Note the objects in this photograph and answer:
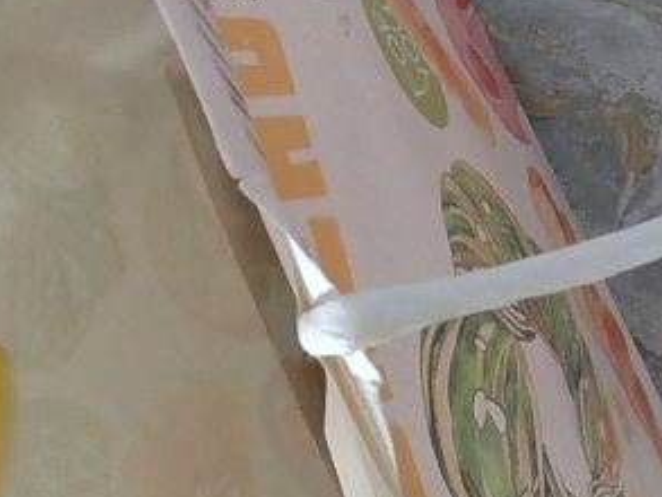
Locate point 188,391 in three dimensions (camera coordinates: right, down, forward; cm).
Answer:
(-4.4, 4.6, 28.5)

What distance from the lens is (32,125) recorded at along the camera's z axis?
27.9cm

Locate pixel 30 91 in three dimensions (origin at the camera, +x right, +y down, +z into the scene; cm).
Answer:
(-9.0, -4.8, 27.7)

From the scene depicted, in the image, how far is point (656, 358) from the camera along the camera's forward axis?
1.058 ft

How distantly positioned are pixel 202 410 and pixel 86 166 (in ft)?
0.282

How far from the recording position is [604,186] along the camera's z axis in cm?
33.0

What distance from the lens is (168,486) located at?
270mm

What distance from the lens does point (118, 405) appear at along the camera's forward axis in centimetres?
27.0

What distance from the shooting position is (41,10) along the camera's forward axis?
0.266 metres

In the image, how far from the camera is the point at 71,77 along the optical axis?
282 millimetres

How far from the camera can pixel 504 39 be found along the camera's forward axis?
345 millimetres

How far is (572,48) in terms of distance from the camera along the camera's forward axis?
1.098 feet

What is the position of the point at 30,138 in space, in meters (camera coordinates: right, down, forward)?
(-0.091, -0.033, 0.279)

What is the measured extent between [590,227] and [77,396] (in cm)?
19.3
